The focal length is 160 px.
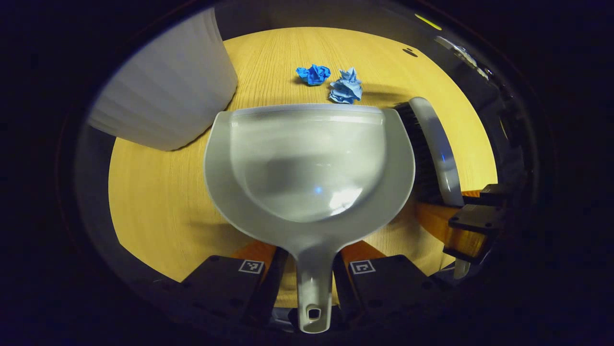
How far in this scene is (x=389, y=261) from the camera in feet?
0.222

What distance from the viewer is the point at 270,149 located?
14.1 cm

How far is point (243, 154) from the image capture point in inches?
5.53

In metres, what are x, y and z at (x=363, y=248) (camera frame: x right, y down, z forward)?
(0.042, 0.062, 0.094)

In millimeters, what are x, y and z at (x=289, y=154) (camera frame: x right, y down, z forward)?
(-17, -21, 142)

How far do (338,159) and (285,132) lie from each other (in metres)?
0.058

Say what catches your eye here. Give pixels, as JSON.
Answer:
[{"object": "white ribbed garbage bin", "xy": [168, 86]}, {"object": "wooden desktop", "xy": [158, 202]}, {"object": "grey dustpan", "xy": [307, 163]}, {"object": "broom", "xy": [433, 149]}]

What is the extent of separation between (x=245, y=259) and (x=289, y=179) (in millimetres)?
87

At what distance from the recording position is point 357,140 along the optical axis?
0.140 metres

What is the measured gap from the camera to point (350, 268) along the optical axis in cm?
6.8

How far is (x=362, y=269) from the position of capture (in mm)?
65

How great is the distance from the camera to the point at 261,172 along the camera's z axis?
0.141 metres

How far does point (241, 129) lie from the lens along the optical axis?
0.456 ft

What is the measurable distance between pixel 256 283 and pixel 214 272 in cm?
2.7
